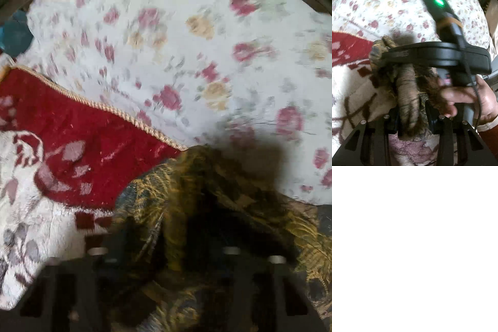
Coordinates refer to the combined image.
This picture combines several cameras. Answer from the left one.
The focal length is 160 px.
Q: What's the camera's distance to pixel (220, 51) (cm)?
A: 10.6cm.
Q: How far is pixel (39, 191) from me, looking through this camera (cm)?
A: 14.1cm.
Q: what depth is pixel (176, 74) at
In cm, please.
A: 14.0cm.
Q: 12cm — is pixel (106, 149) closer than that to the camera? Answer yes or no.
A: No.
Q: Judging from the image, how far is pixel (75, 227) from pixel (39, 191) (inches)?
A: 2.9in.
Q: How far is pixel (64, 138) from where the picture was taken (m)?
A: 0.182m.
